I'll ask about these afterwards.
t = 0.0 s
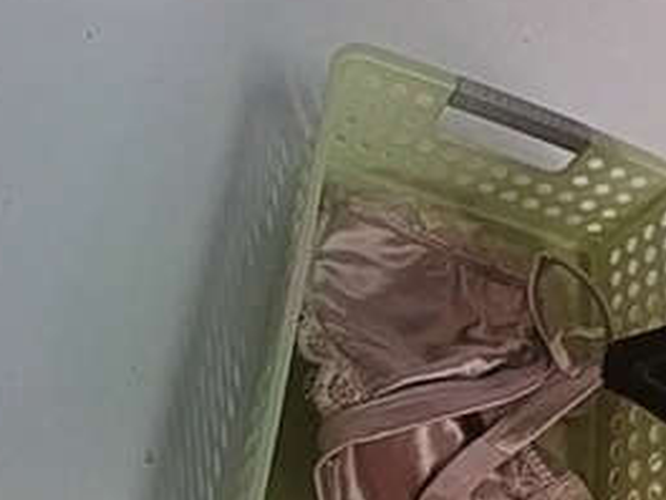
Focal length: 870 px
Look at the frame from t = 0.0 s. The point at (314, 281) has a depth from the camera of 41.0 centimeters.
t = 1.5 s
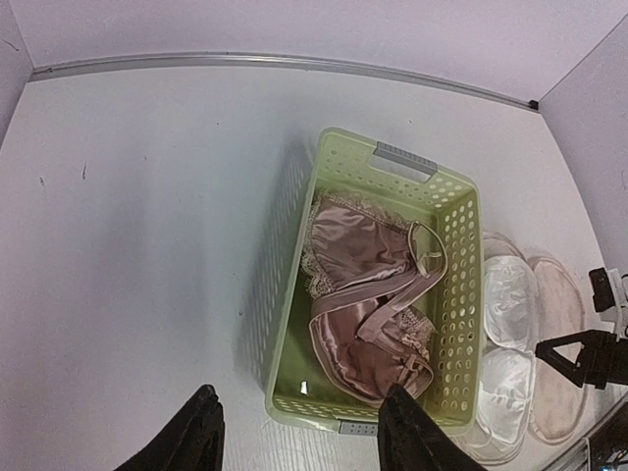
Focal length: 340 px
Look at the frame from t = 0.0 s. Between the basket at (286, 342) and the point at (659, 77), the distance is 44.4 centimeters.
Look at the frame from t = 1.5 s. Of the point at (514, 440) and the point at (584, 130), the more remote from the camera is the point at (584, 130).
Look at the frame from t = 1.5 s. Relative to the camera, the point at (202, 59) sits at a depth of 46.9 centimeters.
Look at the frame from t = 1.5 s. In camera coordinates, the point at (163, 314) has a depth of 31.4 centimeters.
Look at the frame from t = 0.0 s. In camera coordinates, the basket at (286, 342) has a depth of 32.3 centimeters.
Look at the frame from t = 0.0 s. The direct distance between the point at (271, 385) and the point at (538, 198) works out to 22.7 centimeters.
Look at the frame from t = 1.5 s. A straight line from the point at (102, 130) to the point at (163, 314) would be 25.7 centimeters long.
